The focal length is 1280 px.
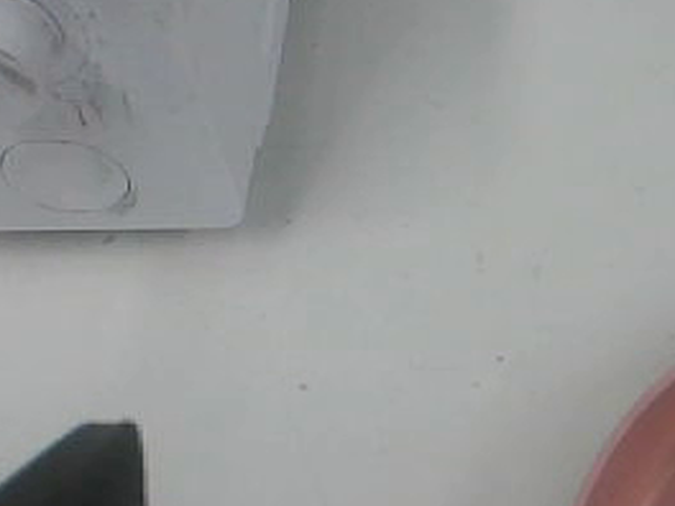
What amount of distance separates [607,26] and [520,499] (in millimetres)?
186

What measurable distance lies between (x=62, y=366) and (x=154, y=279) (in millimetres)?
38

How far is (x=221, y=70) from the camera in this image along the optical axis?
0.374m

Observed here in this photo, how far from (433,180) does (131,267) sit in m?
0.101

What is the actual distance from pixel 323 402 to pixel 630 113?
147 mm

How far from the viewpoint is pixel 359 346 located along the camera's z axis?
397mm

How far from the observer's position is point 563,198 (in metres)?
0.417

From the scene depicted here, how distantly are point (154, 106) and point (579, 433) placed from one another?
0.152 m

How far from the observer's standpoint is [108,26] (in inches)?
13.06

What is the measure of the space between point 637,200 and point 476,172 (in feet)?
0.181

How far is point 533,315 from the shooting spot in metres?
0.394

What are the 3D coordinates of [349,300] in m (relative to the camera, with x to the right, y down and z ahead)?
(0.004, 0.015, 0.407)

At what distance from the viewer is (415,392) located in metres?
0.385

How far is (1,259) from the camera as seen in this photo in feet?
1.424

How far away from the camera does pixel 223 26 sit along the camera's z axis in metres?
0.376

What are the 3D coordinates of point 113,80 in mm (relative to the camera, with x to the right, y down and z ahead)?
(-59, -46, 349)

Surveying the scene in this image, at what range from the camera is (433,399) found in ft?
1.256

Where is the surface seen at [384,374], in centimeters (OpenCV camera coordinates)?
(1.4, 3.7, 39.0)
